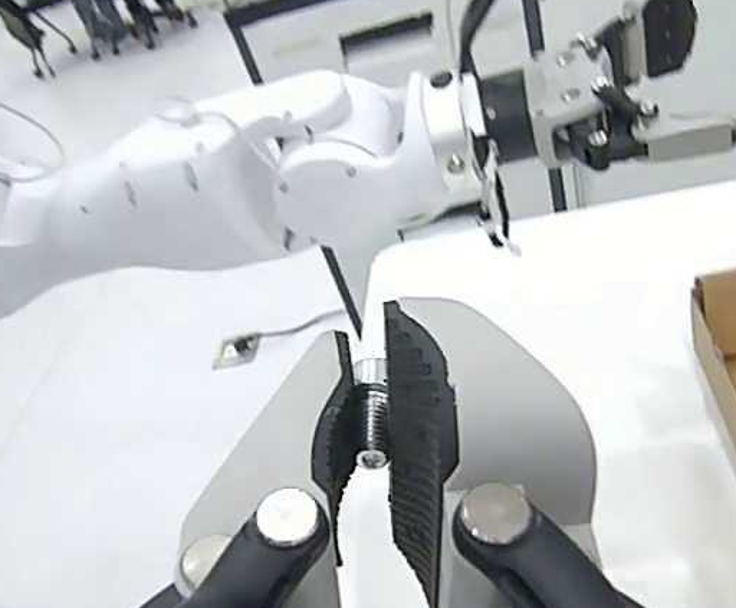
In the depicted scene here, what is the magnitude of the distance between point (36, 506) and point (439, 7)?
144.7cm

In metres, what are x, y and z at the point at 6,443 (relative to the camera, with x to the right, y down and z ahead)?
(-0.972, 0.376, 1.902)

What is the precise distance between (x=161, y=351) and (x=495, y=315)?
157.5 centimetres

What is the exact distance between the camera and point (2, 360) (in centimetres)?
226.3

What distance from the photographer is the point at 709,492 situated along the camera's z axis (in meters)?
0.420

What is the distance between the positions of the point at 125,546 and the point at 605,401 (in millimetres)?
1264

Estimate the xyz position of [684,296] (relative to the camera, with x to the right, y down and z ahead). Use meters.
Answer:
(0.264, -0.006, 0.568)

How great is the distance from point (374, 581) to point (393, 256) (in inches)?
15.44

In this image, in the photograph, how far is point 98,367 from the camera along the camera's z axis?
2061mm

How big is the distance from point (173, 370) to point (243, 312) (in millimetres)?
259

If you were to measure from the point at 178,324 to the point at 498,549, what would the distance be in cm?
211.8

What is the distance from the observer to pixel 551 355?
1.843ft

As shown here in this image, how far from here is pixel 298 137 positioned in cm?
43.5

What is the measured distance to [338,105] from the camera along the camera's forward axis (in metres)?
0.428

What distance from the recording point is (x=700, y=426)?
461 mm

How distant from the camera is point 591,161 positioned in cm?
40.1

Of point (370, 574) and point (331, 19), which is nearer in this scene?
point (370, 574)

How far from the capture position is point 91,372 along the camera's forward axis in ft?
6.709

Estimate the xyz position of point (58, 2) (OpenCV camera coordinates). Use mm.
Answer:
(-1879, -1796, 4403)

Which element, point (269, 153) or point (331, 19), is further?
point (331, 19)
